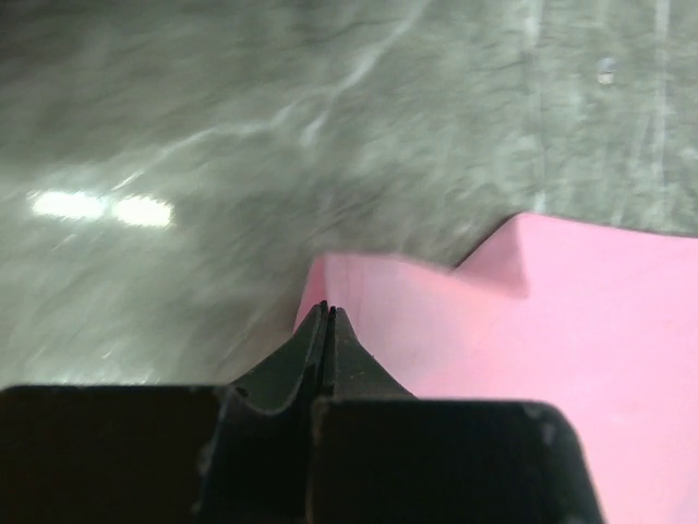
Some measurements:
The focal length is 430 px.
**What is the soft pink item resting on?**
The pink item is resting on a grey, marble-patterned surface.

**What distance separates the spot at x=284, y=479 from the camera (millimetres)? Answer in JSON.**
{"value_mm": 58}

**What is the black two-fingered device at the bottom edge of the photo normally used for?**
It is normally used for gripping and picking up objects.

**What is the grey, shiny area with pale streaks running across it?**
A marble-look surface

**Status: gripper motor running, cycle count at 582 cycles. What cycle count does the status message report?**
The status message reports a count of 582 cycles.

